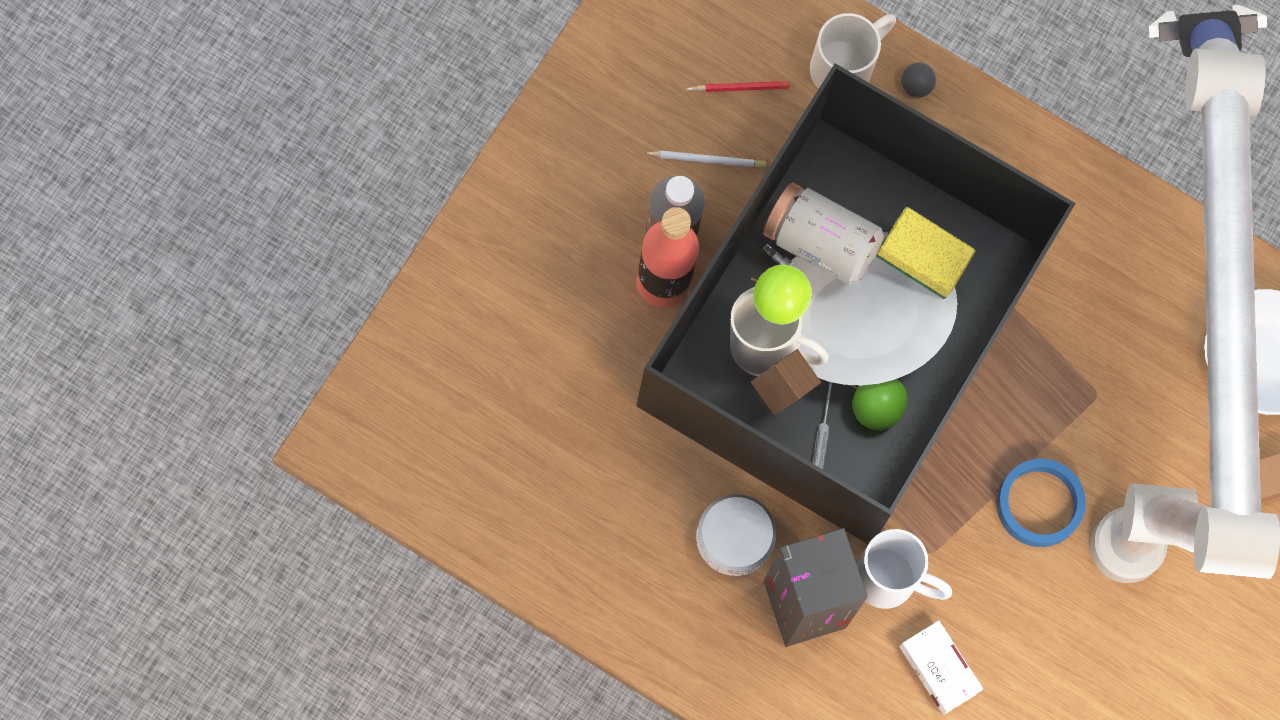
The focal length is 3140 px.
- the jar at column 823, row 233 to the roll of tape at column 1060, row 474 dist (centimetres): 38
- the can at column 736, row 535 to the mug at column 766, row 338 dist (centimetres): 22
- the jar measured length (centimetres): 12
